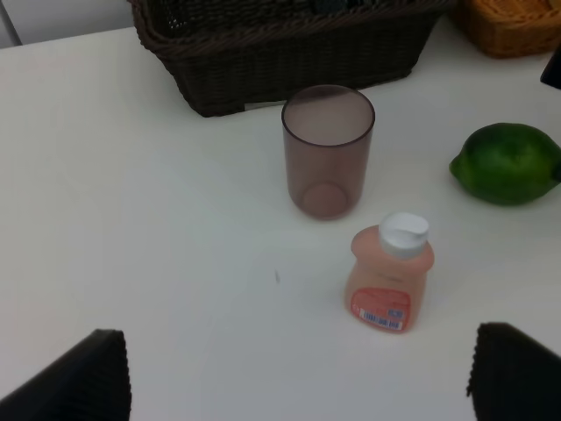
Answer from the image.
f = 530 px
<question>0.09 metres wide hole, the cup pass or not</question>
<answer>Yep.</answer>
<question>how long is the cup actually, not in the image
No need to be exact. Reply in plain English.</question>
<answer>Around 0.11 metres long.</answer>
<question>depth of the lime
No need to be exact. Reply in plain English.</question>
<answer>Looks like 0.42 metres.</answer>
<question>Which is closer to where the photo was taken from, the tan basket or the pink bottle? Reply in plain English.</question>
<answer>The pink bottle, by the look of it.</answer>
